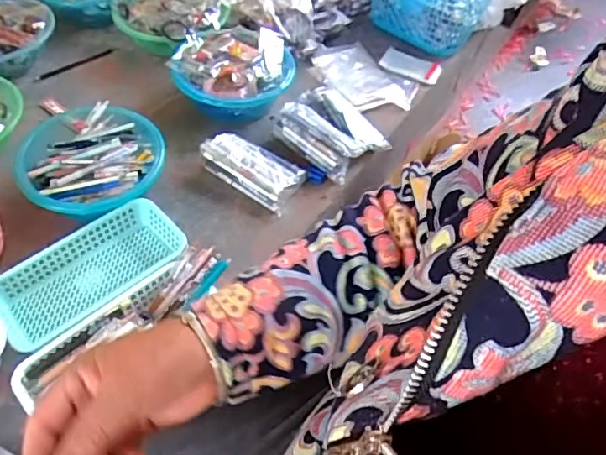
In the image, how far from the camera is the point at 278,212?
34.58 inches

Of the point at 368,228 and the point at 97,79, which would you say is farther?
the point at 97,79

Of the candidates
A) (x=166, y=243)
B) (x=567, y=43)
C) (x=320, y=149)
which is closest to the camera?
(x=166, y=243)

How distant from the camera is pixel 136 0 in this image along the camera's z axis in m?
1.129

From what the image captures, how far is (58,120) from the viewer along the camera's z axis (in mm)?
931

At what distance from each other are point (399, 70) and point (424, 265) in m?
0.954

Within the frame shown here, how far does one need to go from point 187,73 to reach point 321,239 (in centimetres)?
69.6

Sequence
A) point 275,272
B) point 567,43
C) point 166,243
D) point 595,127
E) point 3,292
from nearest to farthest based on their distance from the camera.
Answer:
point 595,127
point 275,272
point 3,292
point 166,243
point 567,43

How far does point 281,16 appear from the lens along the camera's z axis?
1.099 meters

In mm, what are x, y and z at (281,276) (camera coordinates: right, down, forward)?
(-14, 32, 353)

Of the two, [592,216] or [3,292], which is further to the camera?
[3,292]

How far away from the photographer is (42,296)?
0.741 meters

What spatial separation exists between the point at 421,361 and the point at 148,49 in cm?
108.8

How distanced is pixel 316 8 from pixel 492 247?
3.546 feet

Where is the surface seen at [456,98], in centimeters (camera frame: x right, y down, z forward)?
(37.1, -31.4, 135.1)

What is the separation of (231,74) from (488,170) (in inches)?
28.58

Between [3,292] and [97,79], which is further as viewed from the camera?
[97,79]

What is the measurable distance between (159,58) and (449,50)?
620 millimetres

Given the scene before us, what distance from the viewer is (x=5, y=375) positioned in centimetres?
65.6

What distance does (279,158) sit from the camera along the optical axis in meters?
0.925

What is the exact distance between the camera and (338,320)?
0.360m

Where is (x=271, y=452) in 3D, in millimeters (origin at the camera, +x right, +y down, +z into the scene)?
(-24, 170, 404)

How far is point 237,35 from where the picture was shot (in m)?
1.022
